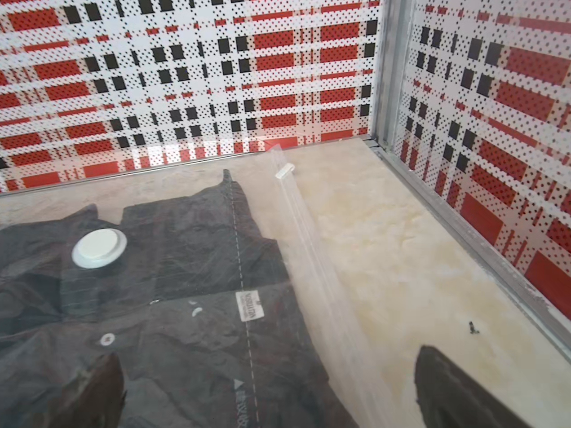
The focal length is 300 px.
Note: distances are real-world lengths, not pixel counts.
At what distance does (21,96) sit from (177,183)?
0.287m

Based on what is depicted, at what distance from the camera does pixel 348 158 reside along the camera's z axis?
56.8 cm

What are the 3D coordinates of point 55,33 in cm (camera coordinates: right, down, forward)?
(-36.0, -26.2, 43.5)

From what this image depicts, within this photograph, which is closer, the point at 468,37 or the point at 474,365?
the point at 474,365

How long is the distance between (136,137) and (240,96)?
213 millimetres

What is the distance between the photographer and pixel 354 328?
305 millimetres

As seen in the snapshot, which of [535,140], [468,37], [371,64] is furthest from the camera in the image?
[371,64]

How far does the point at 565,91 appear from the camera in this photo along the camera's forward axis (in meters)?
0.290

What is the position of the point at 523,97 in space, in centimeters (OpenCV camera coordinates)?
(24.6, -11.4, 33.0)

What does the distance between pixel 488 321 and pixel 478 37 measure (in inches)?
11.88

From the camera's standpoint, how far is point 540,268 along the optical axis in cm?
34.8

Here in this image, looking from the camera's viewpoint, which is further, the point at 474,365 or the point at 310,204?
the point at 310,204

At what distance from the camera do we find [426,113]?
488 millimetres

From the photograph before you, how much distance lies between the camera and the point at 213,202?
483 mm

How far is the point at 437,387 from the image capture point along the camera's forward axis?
0.083 metres

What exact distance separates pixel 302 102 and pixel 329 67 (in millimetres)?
74

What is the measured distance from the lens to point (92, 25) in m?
0.442
